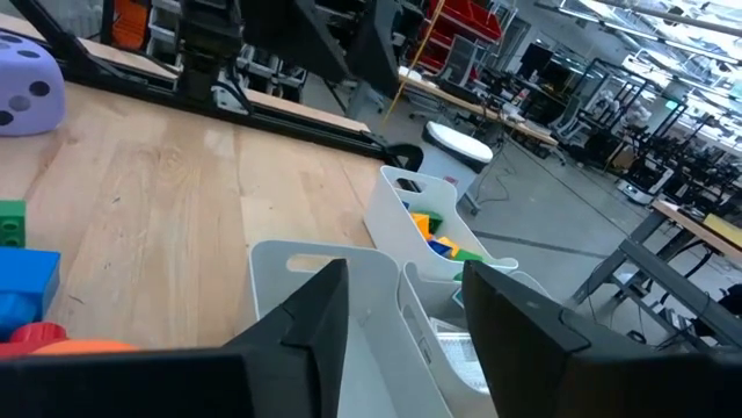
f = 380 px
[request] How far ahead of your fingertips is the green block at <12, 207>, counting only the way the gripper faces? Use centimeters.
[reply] 16.3 centimeters
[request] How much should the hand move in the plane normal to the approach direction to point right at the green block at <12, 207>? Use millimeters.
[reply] 280 millimeters left / 39 millimeters down
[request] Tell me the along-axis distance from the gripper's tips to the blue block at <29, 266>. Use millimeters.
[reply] 122 millimeters
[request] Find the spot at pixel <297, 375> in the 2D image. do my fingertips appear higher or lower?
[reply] higher
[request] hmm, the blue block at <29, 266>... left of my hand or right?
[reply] left
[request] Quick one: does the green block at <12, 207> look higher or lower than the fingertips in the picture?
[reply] higher
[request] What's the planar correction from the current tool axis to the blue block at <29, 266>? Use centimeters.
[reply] 24.0 centimeters left / 6.6 centimeters down
